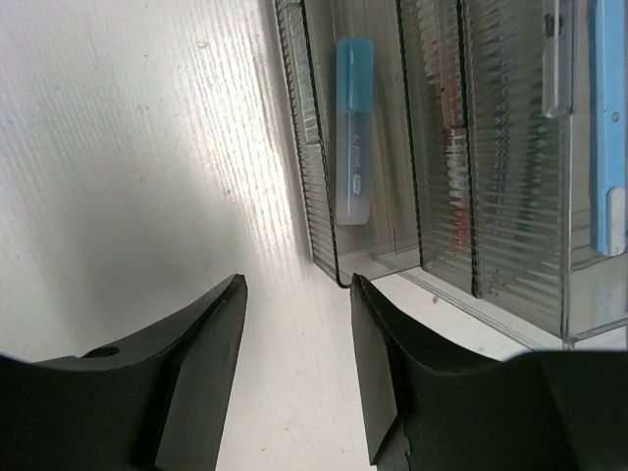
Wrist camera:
Q: Compute the depth of the light blue marker at (354, 128) in camera coordinates. Use a full sentence.
A: Judging by eye, the light blue marker at (354, 128) is 246 mm from the camera.
Q: What's the minimum gripper opening that fits around the light blue marker at (354, 128)? Use a full sentence.
A: A gripper closing on the light blue marker at (354, 128) needs an opening of about 22 mm.
Q: How far does the camera sit from the red pen at (456, 182)? Use a full sentence.
A: The red pen at (456, 182) lies at roughly 183 mm from the camera.
Q: Report the longest visible dimension of the light blue marker at (354, 128). Use a full sentence.
A: At its longest, the light blue marker at (354, 128) measures roughly 118 mm.
